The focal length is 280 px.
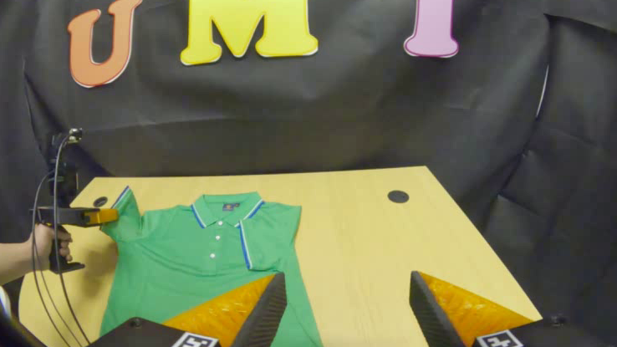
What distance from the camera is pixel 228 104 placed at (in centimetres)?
64.0

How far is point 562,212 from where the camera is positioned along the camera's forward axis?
55.8 cm

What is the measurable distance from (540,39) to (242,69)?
89.8cm

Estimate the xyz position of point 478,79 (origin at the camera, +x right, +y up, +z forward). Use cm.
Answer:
(47.0, 30.1, 59.9)

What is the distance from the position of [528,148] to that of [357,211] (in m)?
0.653

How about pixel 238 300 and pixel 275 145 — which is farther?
pixel 275 145

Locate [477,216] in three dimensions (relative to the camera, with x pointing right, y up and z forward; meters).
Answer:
(0.649, -0.201, 0.880)

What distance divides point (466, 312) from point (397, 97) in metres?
0.645

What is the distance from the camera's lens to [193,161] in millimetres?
725

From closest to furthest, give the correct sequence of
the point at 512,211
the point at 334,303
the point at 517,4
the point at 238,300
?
the point at 238,300, the point at 334,303, the point at 517,4, the point at 512,211

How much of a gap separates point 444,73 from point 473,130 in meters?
0.227

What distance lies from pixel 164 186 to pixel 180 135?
0.174 m

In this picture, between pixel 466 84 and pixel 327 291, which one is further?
pixel 466 84

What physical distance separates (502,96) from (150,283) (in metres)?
1.022

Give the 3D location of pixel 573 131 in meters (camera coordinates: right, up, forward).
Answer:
(0.774, 0.133, 0.491)

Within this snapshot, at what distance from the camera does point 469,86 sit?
614 mm

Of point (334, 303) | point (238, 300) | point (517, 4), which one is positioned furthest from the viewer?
point (517, 4)

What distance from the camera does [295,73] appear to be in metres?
0.606

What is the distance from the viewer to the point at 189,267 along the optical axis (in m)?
0.444

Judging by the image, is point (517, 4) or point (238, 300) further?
point (517, 4)

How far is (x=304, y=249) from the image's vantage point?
0.498 metres

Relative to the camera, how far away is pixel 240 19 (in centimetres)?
53.2

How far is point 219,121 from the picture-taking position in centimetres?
66.4
